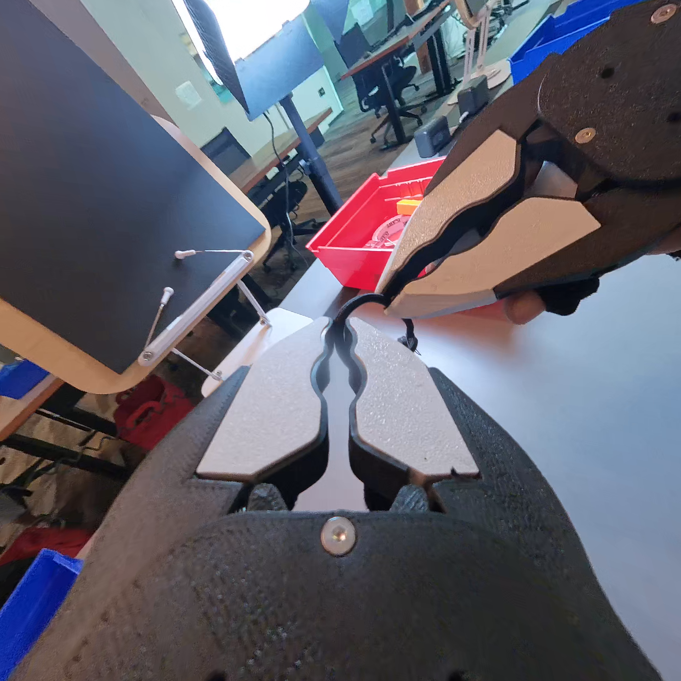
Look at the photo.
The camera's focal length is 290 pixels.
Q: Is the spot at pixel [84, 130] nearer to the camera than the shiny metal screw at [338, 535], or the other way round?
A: The shiny metal screw at [338, 535].
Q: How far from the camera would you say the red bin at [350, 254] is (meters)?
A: Roughly 0.42 meters.
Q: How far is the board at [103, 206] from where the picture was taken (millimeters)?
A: Roughly 361 millimeters.
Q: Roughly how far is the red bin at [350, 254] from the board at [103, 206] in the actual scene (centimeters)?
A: Roughly 32 centimeters.
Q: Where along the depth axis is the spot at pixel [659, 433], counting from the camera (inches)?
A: Roughly 8 inches.
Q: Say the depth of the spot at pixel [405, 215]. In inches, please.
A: Roughly 21 inches.
